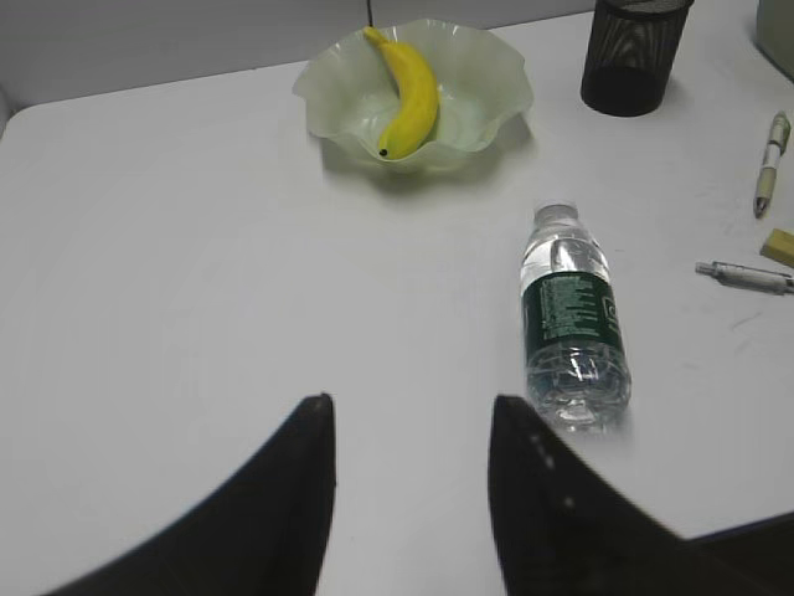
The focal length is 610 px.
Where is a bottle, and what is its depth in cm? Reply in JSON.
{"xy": [577, 371], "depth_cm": 34.8}
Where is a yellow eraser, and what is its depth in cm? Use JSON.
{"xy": [778, 247], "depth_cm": 44.7}
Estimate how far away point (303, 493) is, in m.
0.090
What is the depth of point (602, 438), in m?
0.373
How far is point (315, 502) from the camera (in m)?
0.099
